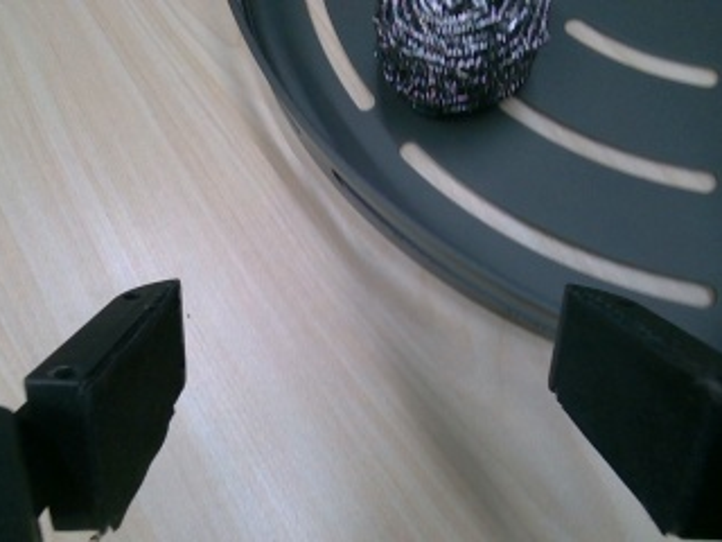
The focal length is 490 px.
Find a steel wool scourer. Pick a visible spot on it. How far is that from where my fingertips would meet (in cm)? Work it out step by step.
Where the fingertips would meet: pixel (358, 308), depth ≈ 11.2 cm
Steel wool scourer: pixel (461, 50), depth ≈ 15.5 cm
Ahead = object depth - fingertip depth = 15.5 - 11.2 = 4.3 cm
Right of the fingertips ≈ 3.6 cm
Down from the fingertips ≈ -7.9 cm
Distance = sqrt(ahead^2 + right^2 + down^2) = sqrt(4.3^2 + 3.6^2 + (-7.9)^2) = 9.7 cm
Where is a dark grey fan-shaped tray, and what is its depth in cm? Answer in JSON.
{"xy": [635, 184], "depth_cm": 17.1}
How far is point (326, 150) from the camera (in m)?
0.176
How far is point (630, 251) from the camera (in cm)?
16.7
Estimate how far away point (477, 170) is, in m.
0.183
